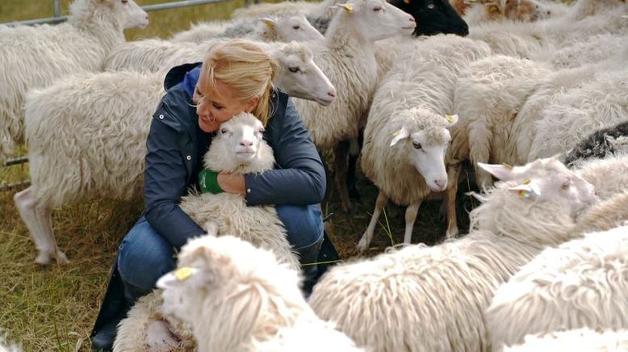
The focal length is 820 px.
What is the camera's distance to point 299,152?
3.55 metres

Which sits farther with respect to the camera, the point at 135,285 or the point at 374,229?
the point at 374,229

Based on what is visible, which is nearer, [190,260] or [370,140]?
[190,260]

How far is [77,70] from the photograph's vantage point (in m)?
5.20

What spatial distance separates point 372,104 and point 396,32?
31.4 inches

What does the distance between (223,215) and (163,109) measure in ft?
1.69

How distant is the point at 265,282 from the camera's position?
236 cm

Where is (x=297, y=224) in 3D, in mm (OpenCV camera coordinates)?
(-70, 202, 3459)

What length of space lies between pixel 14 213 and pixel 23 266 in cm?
69

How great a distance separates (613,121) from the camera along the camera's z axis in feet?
12.8

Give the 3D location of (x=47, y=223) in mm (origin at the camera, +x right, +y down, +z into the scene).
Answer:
(-1476, 261, 4543)

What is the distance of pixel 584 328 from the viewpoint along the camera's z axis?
2.37m

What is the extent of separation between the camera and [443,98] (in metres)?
4.75

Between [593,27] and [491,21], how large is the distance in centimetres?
104

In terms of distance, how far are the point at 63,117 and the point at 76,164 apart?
0.82ft

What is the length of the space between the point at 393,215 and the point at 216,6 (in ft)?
19.8

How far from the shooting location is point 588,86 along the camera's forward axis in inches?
165

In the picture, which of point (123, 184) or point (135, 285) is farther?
point (123, 184)

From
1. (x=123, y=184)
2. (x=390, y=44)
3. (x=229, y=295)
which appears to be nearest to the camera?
(x=229, y=295)

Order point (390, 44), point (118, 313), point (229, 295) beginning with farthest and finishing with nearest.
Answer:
point (390, 44)
point (118, 313)
point (229, 295)

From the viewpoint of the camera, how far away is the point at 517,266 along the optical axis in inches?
117

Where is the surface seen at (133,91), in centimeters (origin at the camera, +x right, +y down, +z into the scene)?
(-95, -44, 431)

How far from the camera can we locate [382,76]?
5.46 m
